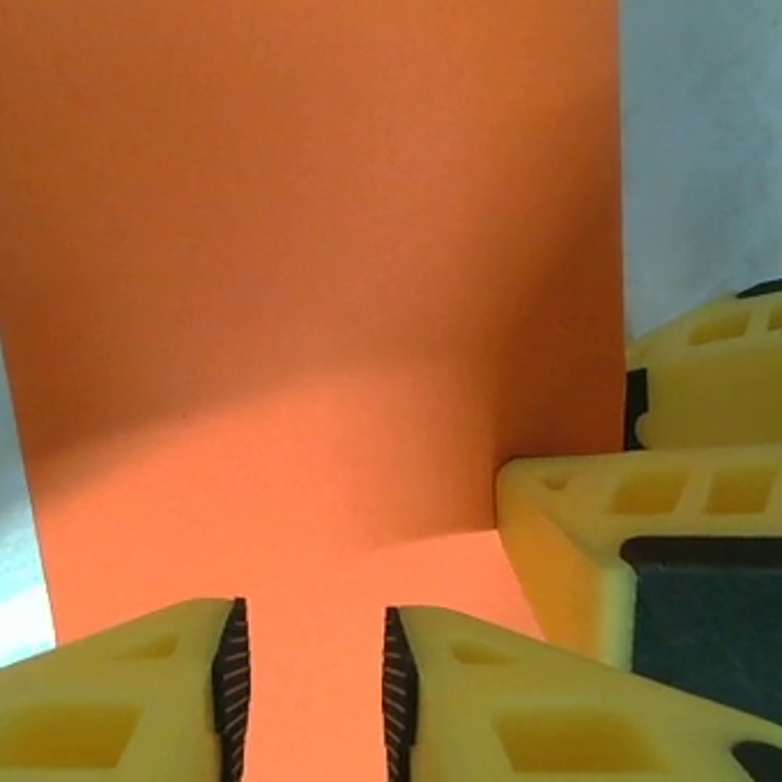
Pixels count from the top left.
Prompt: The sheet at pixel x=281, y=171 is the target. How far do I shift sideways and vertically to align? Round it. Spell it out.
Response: Left by one centimetre, then up by four centimetres

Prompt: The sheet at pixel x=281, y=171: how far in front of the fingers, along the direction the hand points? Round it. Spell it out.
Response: Five centimetres

